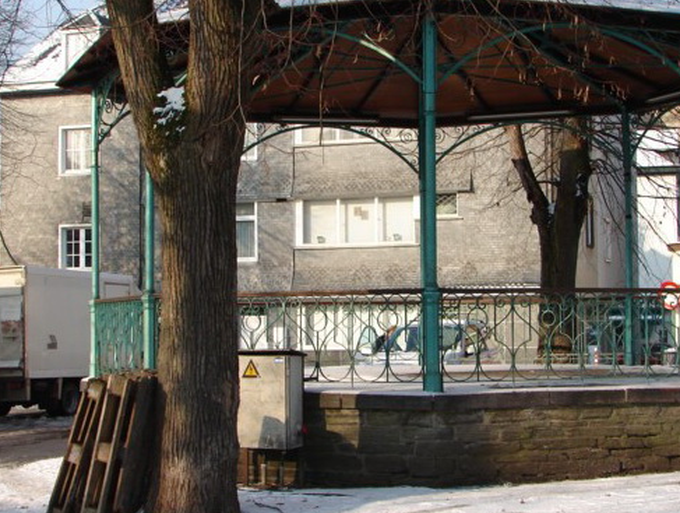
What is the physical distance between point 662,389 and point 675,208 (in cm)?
3183

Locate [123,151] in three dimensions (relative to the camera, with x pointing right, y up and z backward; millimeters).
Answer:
(-6633, 3208, -36059)

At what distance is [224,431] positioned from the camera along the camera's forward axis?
9.73 meters

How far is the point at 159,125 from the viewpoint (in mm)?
9806

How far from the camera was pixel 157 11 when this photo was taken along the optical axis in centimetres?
1077

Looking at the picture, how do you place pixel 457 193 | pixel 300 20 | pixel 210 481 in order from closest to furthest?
1. pixel 210 481
2. pixel 300 20
3. pixel 457 193

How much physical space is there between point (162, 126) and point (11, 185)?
2918 centimetres

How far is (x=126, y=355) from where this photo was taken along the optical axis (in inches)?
520

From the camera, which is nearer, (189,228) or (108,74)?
(189,228)

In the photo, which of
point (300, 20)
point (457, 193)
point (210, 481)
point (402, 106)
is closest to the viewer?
point (210, 481)

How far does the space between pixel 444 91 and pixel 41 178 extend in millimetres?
23784

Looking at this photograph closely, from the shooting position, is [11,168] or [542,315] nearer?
[542,315]

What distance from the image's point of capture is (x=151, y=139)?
983 centimetres

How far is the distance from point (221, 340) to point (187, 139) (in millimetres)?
1682

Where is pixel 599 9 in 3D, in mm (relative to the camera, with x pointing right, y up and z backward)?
(2565, 2441, -11660)

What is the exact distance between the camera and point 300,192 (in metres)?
33.6

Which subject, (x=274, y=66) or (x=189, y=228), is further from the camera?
(x=274, y=66)

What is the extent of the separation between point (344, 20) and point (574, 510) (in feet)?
16.7

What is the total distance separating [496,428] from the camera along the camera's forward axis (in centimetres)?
1132

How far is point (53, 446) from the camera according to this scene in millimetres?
17847

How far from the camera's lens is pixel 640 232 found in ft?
132

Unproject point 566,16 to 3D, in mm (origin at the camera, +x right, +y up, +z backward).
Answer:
(2225, 2362, -11609)

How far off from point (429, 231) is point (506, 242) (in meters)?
20.3
